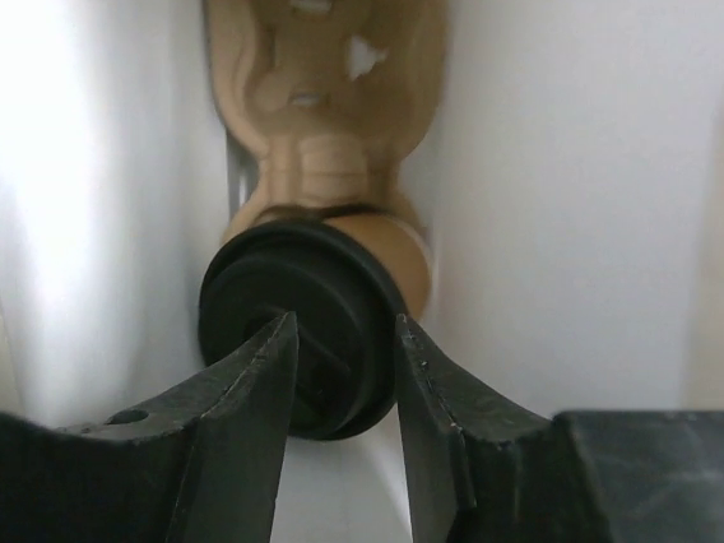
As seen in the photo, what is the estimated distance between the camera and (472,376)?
9.5cm

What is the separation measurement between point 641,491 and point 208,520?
0.060 metres

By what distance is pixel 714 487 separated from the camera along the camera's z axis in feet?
0.100

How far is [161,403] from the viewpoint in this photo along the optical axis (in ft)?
0.272

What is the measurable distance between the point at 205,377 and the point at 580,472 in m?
0.077

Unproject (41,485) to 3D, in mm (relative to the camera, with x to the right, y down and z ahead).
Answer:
(-26, 17, 40)

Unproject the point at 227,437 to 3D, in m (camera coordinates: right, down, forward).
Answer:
(-0.021, 0.026, 0.079)

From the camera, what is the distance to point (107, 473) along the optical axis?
0.047m

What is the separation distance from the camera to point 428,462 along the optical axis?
74mm

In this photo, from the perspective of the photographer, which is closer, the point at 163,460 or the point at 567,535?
the point at 567,535

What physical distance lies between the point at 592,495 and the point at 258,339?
99 mm

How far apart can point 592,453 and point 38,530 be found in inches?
1.66

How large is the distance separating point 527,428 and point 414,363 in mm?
37

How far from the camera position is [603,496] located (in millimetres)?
30

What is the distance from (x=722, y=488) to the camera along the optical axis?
3.0 cm

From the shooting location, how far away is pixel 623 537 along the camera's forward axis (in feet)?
0.094

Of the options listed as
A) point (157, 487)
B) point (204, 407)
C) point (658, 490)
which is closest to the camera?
point (658, 490)

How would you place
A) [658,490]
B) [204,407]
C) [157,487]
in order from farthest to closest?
[204,407] > [157,487] > [658,490]

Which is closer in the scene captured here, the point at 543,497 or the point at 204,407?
the point at 543,497

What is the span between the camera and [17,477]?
3.7cm

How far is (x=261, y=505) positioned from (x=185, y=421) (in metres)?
0.043

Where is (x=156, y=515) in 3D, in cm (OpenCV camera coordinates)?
(-2.4, 2.8, 5.7)

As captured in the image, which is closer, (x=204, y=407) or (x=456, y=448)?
(x=456, y=448)
